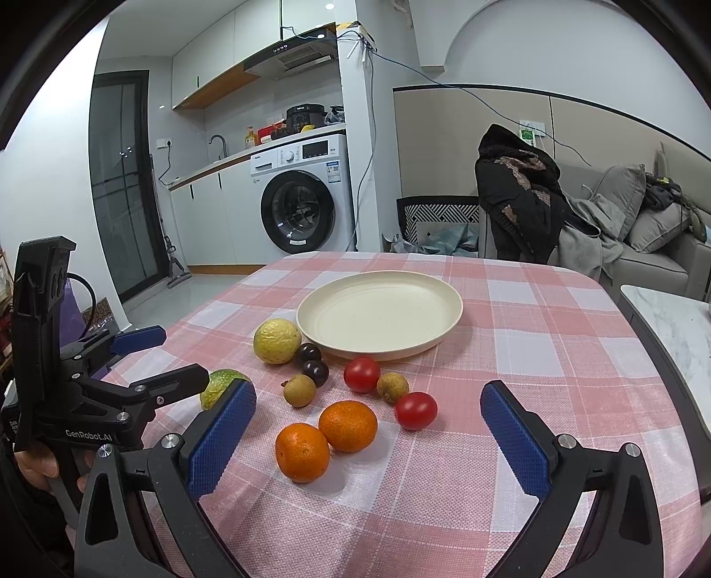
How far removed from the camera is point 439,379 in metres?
0.23

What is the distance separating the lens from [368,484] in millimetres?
151

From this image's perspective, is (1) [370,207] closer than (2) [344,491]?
No

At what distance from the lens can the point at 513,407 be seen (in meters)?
0.08

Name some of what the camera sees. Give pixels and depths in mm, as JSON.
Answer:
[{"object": "dark coat", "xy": [520, 196], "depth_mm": 775}, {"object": "tomato", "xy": [416, 410], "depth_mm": 179}, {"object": "empty cream plate", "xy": [320, 329], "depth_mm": 322}, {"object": "washing machine", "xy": [302, 205], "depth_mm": 1540}]

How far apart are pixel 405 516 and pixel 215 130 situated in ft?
9.59

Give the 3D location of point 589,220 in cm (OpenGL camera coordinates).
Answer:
(91.9, 36.2, -80.8)

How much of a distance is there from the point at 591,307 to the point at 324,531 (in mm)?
419

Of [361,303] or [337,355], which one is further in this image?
[361,303]

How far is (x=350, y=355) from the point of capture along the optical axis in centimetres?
24.4

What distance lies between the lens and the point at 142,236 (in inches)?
65.82

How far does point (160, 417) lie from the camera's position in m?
0.20

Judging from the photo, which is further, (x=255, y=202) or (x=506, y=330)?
(x=255, y=202)

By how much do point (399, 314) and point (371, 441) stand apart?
0.19 metres

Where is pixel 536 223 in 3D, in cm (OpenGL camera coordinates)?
(57.9, 29.0, -77.7)

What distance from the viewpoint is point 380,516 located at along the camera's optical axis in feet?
0.43

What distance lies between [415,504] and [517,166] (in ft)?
3.67

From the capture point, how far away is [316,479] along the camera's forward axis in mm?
146
